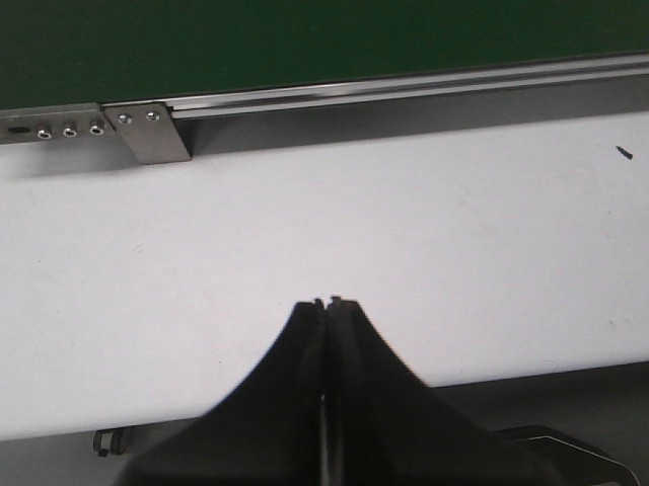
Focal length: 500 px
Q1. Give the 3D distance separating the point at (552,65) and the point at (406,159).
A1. It's about 10.6 centimeters.

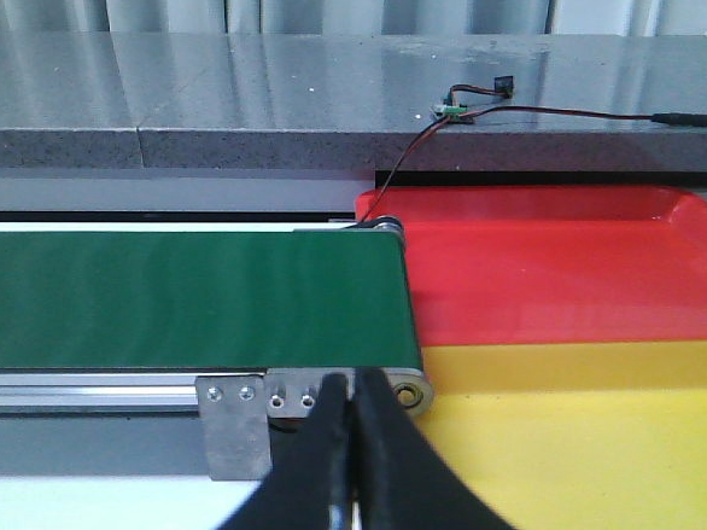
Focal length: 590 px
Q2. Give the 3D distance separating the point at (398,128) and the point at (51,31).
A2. It's about 81.9 centimeters.

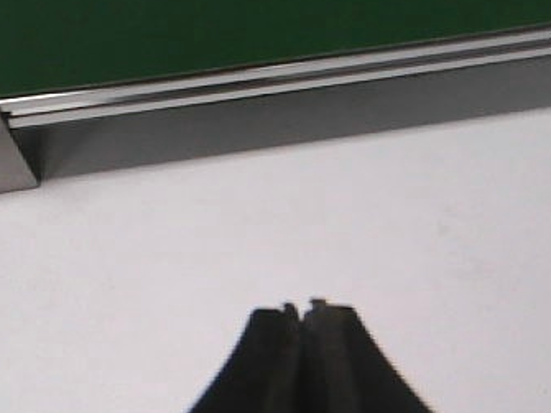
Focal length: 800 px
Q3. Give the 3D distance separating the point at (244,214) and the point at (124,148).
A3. It's about 6.7 centimeters.

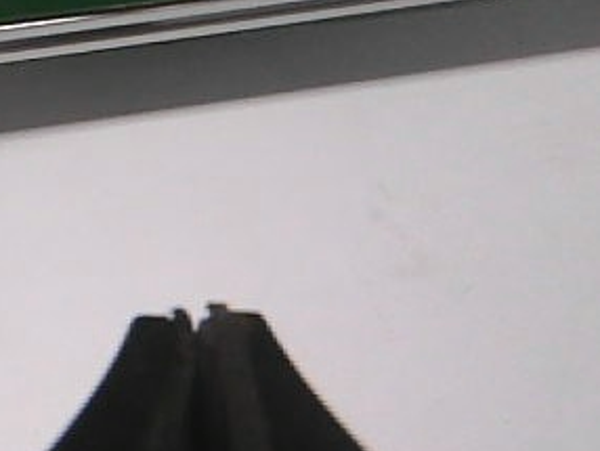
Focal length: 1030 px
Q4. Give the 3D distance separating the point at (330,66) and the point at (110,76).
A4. It's about 8.6 centimeters.

